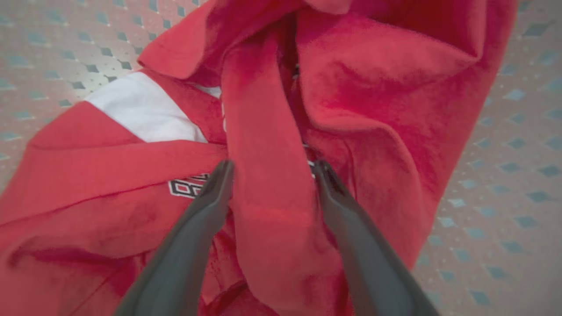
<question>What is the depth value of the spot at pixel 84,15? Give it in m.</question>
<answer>About 0.103 metres.</answer>
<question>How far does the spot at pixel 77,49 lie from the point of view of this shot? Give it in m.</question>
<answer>About 0.112 metres.</answer>
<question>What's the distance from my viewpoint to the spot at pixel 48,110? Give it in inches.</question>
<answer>About 4.7 inches.</answer>
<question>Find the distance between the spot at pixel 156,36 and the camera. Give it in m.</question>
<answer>About 0.146 metres.</answer>
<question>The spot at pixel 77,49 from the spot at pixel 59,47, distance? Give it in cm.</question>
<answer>About 0.9 centimetres.</answer>
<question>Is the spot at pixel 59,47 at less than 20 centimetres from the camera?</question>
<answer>Yep.</answer>
